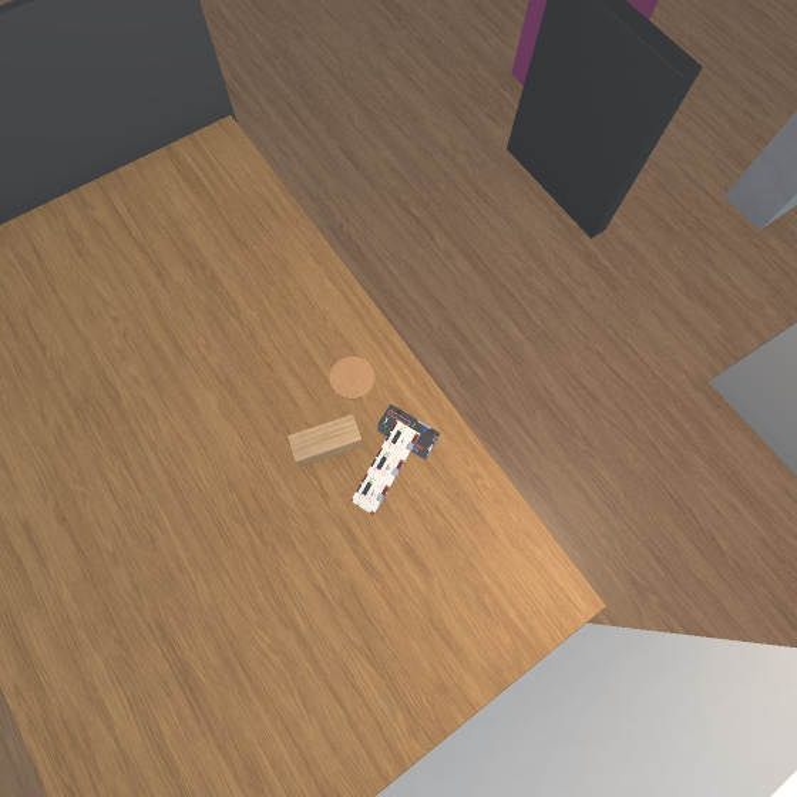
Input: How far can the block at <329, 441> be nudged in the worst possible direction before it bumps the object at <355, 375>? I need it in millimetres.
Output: 49
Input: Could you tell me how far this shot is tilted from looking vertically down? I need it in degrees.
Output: 20
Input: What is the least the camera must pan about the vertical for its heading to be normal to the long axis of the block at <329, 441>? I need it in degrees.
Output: 20
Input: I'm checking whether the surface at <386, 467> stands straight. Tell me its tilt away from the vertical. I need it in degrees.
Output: 68
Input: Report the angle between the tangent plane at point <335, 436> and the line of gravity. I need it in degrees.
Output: 90
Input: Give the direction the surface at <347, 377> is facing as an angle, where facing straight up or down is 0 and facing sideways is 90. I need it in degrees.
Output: 0
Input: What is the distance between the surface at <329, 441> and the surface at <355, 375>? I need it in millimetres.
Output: 173
